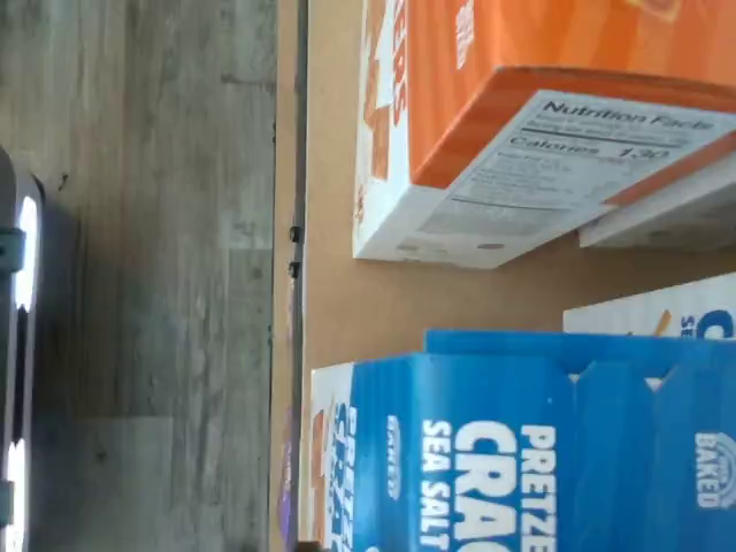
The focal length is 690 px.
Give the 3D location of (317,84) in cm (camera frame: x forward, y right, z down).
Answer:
(34.8, -3.0, -10.2)

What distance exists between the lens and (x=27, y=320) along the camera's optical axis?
718 mm

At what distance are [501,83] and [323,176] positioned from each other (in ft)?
0.681

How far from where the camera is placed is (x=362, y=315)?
0.334 metres

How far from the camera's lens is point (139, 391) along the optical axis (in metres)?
0.984

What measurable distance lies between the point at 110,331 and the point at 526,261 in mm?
787

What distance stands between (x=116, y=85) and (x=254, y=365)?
0.465m

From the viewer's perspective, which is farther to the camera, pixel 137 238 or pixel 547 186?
pixel 137 238

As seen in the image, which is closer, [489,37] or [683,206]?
[489,37]

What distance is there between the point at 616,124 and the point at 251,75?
100.1cm

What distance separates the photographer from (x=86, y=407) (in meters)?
0.969

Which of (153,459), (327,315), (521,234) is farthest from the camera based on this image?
(153,459)

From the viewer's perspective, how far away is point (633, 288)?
1.174ft

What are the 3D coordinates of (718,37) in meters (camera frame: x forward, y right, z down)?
(0.140, 0.069, -0.051)

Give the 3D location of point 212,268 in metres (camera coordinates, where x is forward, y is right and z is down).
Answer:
(1.027, -0.245, -0.030)

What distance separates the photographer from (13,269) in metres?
0.652

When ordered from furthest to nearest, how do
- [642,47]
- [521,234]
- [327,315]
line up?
[327,315] > [521,234] > [642,47]

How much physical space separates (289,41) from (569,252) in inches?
31.47

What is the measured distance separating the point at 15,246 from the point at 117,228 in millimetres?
363

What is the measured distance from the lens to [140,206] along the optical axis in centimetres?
102.2

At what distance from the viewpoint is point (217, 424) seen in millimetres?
996

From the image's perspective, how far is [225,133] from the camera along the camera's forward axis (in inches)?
41.75

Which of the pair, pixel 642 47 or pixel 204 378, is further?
pixel 204 378
